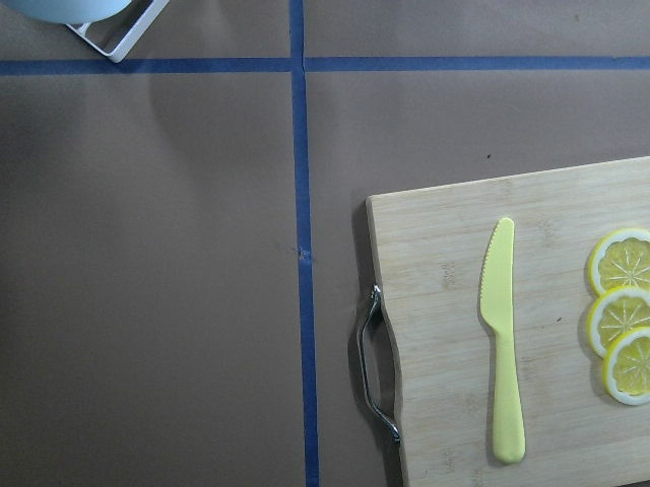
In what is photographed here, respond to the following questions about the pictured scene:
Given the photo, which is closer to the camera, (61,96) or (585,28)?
(61,96)

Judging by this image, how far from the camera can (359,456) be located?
13.43 inches

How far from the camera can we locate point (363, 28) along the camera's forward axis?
1.087 ft

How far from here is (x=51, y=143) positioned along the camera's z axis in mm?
314

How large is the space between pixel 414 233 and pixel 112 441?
25.2 cm

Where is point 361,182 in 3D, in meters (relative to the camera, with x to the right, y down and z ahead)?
(0.025, -0.046, 0.334)

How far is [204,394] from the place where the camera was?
0.33 m

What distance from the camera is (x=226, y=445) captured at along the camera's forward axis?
1.089 feet

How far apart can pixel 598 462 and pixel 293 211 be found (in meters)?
0.29

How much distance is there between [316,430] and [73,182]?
239mm

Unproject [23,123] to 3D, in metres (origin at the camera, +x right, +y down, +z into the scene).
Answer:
(-0.200, -0.082, 0.311)

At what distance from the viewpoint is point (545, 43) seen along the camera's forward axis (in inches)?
13.48

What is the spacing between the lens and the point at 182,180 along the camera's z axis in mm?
323

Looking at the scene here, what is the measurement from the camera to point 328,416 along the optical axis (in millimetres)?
338

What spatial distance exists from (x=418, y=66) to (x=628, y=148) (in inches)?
6.64

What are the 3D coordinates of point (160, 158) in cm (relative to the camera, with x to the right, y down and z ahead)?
(-11.2, -6.0, 32.1)

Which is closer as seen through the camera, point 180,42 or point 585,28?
point 180,42

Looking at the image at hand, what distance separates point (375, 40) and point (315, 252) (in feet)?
0.51

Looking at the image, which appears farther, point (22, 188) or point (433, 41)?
point (433, 41)

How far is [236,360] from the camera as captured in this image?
1.085ft

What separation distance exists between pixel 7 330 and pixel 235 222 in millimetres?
167
